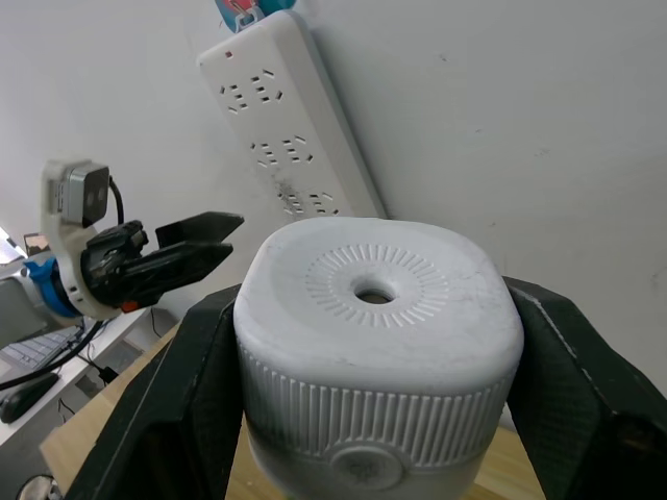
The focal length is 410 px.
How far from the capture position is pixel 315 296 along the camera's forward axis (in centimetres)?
8.1

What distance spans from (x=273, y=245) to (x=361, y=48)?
187 mm

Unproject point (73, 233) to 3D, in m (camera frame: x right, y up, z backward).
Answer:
(-0.184, 0.011, -0.280)

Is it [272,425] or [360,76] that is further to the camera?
[360,76]

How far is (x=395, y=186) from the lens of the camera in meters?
0.289

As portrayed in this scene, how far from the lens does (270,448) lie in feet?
0.253

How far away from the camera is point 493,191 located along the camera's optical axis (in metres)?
0.247

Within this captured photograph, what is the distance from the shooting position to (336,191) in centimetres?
28.7

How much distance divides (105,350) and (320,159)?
743 mm

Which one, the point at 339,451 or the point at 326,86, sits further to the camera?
the point at 326,86

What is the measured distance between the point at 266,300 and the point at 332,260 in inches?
0.90

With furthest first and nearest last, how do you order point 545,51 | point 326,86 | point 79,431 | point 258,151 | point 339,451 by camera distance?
point 79,431 → point 258,151 → point 326,86 → point 545,51 → point 339,451

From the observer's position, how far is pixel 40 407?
30.38 inches

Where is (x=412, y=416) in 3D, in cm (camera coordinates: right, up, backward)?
(1.2, -2.7, -6.6)

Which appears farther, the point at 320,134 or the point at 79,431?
the point at 79,431

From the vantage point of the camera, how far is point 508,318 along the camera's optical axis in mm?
75

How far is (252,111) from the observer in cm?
28.0

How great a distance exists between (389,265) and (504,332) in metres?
0.031

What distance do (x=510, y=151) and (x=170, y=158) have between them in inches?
15.08

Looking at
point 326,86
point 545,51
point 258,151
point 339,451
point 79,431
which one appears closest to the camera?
point 339,451

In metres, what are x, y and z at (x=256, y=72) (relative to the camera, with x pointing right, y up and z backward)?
(-0.050, 0.112, -0.255)

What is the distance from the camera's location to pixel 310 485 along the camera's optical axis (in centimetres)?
7.6
